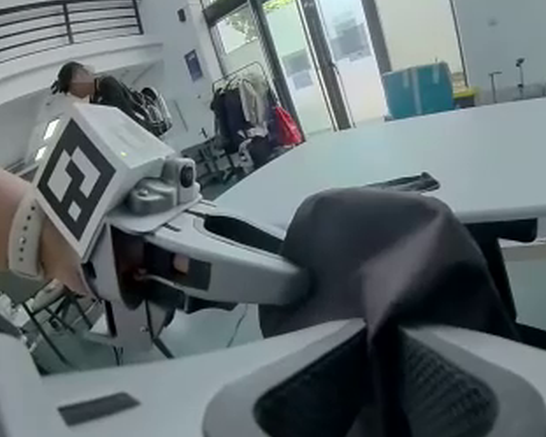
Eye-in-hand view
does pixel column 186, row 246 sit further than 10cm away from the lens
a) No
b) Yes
b)

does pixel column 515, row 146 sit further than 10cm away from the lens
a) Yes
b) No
a)

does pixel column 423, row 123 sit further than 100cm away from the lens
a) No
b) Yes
a)

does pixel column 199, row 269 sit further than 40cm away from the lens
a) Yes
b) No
b)

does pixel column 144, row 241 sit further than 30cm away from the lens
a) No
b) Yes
a)

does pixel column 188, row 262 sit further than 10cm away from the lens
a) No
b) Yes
b)

